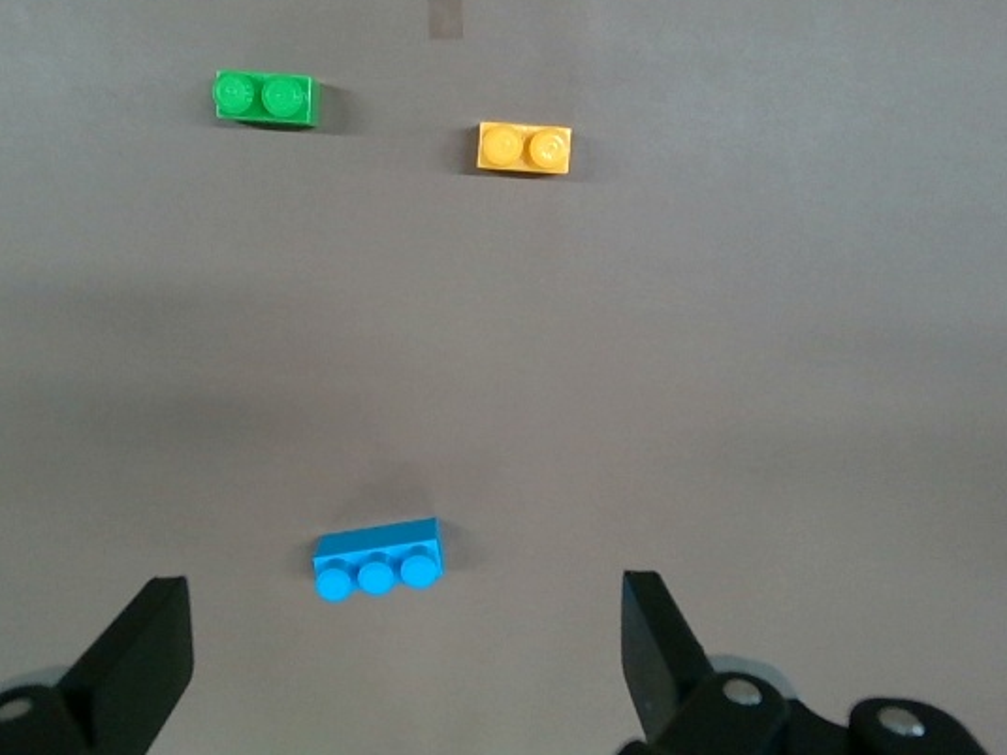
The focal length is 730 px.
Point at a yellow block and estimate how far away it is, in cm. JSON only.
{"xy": [511, 147], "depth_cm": 49.1}
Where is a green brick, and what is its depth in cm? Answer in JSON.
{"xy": [285, 100], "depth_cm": 47.7}
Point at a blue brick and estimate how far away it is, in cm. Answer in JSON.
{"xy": [371, 558], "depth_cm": 55.0}
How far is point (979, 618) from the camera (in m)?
0.61
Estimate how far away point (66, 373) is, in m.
0.55
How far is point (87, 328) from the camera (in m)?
0.55
